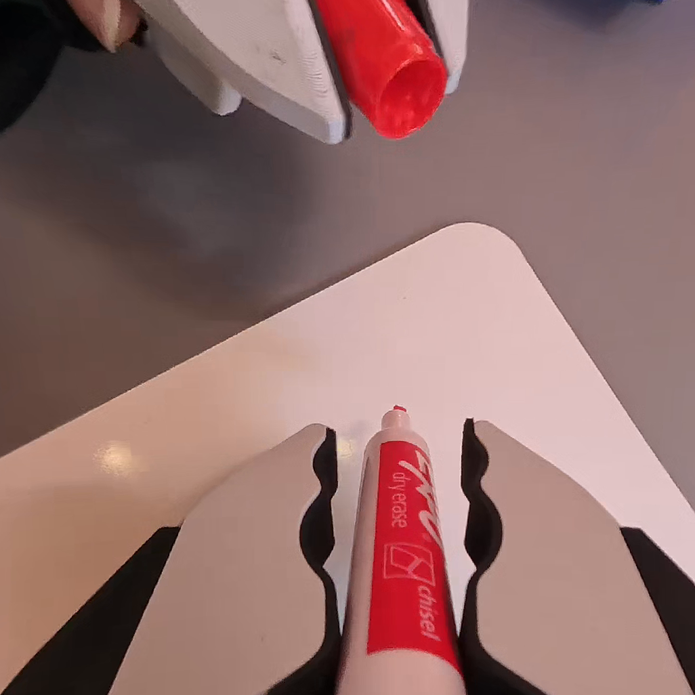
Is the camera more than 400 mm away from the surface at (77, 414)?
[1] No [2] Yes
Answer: [1]
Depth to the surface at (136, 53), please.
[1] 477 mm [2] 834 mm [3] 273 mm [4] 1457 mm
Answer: [3]
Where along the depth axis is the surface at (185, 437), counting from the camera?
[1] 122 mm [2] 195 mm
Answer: [2]
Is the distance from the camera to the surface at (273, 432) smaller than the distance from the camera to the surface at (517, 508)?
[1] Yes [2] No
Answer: [2]
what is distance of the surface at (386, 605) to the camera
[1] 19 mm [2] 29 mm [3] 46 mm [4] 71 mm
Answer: [4]
